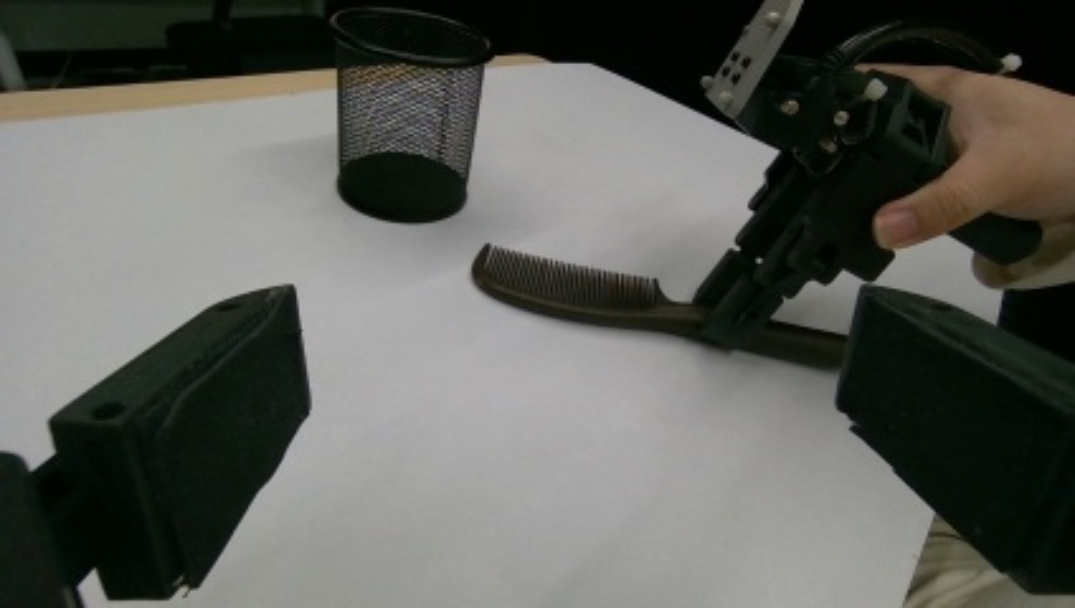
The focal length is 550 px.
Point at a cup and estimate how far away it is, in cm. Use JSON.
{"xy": [411, 57], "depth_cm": 27.0}
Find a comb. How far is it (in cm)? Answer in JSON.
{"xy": [594, 297], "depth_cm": 30.4}
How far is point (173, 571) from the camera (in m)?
0.063
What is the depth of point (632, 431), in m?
0.242
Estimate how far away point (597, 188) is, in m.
0.421
